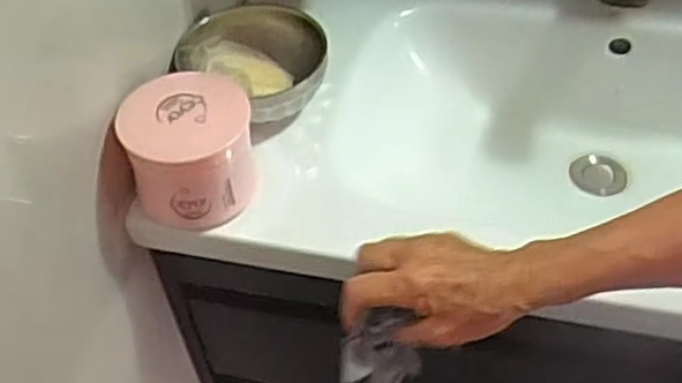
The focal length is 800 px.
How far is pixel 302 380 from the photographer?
846mm

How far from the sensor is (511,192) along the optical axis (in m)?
0.852

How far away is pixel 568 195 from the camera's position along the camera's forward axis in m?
0.845

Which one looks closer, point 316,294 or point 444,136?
point 316,294

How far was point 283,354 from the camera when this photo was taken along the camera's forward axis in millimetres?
817

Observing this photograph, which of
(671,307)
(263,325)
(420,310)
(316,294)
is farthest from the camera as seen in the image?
(263,325)

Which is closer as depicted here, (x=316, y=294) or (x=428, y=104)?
(x=316, y=294)

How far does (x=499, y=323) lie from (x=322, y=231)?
318 millimetres

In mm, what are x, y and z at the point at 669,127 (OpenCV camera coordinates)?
(358, -70, 859)

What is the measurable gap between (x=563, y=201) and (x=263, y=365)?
1.181 feet

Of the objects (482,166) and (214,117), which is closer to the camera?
(214,117)

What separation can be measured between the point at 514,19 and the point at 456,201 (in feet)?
0.669

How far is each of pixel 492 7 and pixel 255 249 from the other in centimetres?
38.9

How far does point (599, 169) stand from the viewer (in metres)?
0.855

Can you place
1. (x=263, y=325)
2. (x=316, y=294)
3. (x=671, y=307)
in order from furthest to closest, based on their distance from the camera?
(x=263, y=325)
(x=316, y=294)
(x=671, y=307)

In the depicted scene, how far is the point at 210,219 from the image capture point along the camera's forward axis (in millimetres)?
648

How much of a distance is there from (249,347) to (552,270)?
41.0cm

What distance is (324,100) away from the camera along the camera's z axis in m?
0.753

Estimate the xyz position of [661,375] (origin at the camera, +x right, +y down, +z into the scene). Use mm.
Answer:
(276, 158, 684)

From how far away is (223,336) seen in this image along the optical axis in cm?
81.4

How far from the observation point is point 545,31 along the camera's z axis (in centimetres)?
83.9

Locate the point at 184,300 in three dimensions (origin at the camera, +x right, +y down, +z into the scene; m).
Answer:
(-0.151, 0.105, 0.785)

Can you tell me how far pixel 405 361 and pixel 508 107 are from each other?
15.72 inches
